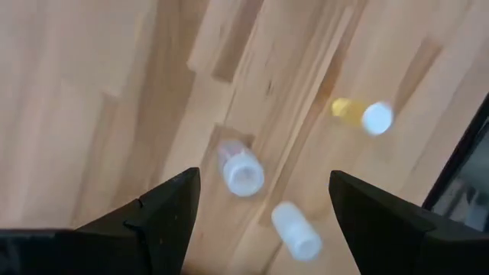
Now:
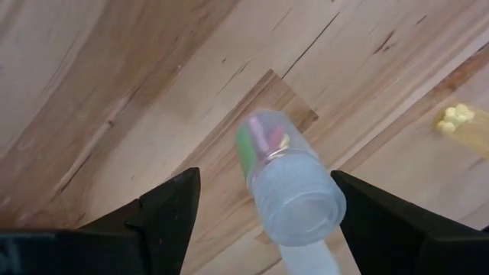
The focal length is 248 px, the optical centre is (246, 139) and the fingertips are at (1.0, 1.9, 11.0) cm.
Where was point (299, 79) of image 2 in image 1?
[233, 122]
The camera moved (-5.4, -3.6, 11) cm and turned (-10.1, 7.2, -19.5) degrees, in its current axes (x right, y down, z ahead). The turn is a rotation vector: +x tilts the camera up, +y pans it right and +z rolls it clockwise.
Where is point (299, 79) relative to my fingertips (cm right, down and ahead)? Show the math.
Match in image 1: (233, 122)
Lens distortion: small
With the camera's turn undone = (233, 122) rotated by (10.1, -7.2, 19.5) degrees = (215, 68)
Disparity in x = 215 - 299 = -84 px
Pixels from centre = 215 - 246 = -31 px
Depth = (focal length × move right - pixels from centre × move ahead) / disparity = (248 × (-5.4) - (-31) × 11) / (-84) = (-1339.2 - (-341)) / (-84) = -998.2 / (-84) = 11.9 cm
Right of the camera = (x - centre x) × depth / focal length = (299 - 246) × 11.9 / 248 = 2.5 cm
Down from the camera = (y - centre y) × depth / focal length = (79 - 139) × 11.9 / 248 = -2.9 cm
From the fingertips = (right, down, depth) - fingertips = (2.5, -2.9, 11.9) - (1.0, 1.9, 11.0) = (1.5, -4.8, 0.9) cm
If I closed now, would that point be between the fingertips? no
